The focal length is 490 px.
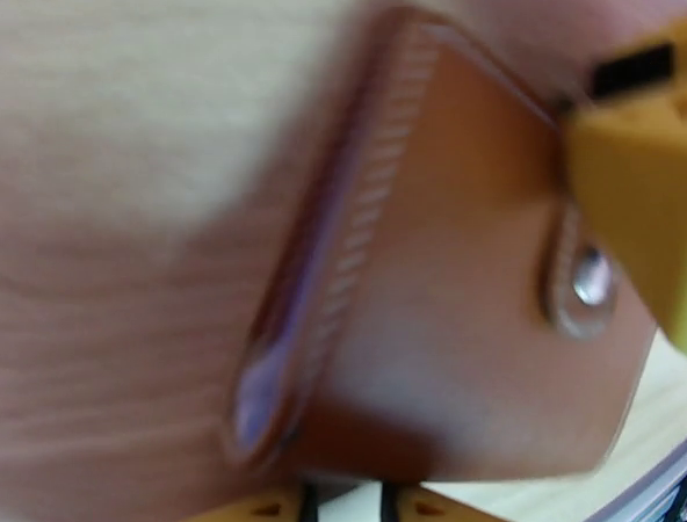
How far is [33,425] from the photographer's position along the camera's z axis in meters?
0.06

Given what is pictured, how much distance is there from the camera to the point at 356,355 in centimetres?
6.7

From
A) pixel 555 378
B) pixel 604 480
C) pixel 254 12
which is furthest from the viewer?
pixel 604 480

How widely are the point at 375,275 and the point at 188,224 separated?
0.03 m

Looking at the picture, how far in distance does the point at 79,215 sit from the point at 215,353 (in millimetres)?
30

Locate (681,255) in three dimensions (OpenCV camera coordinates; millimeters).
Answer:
(45, -1, 52)

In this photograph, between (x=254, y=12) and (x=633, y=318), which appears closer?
(x=254, y=12)

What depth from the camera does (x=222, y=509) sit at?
7.4 centimetres

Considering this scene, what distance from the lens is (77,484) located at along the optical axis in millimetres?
70

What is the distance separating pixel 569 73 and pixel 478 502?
11.1 centimetres

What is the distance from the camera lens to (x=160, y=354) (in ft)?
0.23

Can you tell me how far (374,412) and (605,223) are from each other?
48 millimetres

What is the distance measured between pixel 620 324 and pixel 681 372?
0.11 meters

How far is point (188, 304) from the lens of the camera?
7.1cm

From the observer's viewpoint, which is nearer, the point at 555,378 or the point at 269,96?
the point at 269,96

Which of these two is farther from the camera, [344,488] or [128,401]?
[344,488]

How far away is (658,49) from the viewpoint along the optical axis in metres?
0.08

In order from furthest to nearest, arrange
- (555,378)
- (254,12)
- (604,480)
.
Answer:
1. (604,480)
2. (555,378)
3. (254,12)

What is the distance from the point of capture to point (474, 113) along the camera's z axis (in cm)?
7.0

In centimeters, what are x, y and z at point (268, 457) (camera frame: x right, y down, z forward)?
(-1.0, 2.8, 6.4)

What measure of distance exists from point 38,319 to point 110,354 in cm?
1.3

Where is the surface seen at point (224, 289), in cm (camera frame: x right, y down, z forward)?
(-1.8, 0.4, 7.3)

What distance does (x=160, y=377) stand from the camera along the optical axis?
0.07 m
